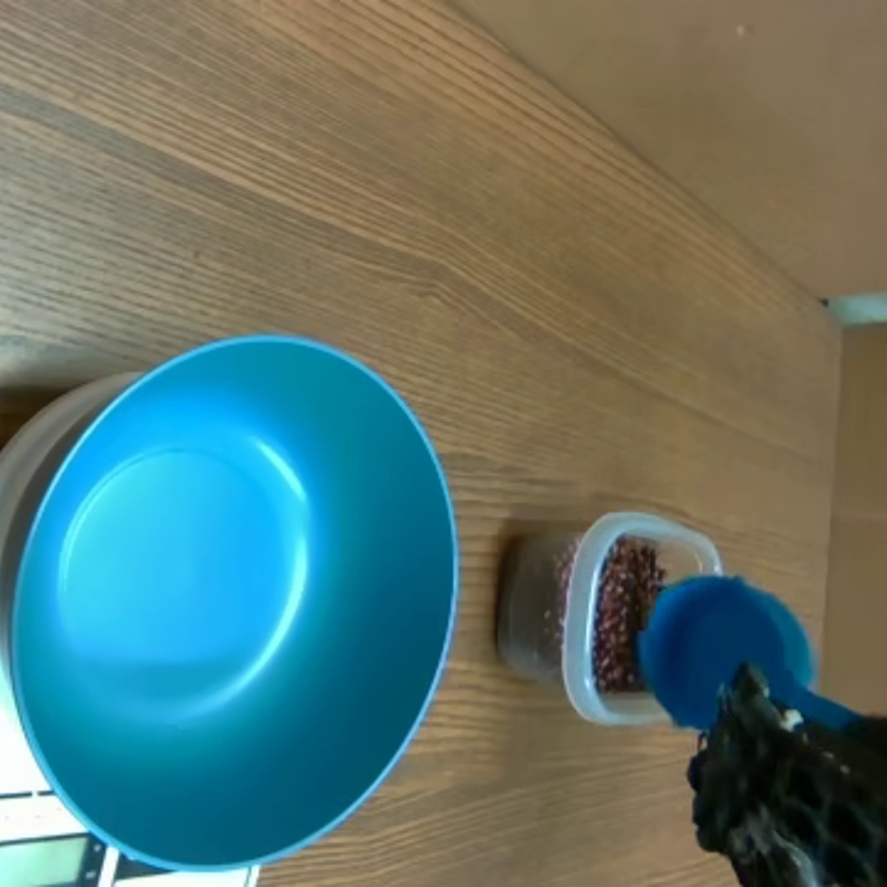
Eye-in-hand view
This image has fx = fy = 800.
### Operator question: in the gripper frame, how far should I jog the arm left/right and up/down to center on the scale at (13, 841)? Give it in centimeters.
The sideways and vertical offset from the gripper's axis to the scale at (13, 841) is 11.6 centimeters left and 17.8 centimeters down.

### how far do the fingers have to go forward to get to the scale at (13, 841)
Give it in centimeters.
Something like 12.0 centimeters.

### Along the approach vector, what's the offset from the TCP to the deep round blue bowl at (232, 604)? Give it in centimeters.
18.4 centimeters in the pointing direction.

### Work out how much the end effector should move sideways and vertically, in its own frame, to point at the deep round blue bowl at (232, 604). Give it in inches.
Move 1.7 inches left and 4.8 inches down.

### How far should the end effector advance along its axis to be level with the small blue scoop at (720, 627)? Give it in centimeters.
29.0 centimeters in the pointing direction.

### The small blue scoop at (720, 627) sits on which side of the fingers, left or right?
Pretty sure it's right.

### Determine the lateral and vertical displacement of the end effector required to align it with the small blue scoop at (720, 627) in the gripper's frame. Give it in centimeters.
The gripper should go 21.4 centimeters right and 21.9 centimeters down.

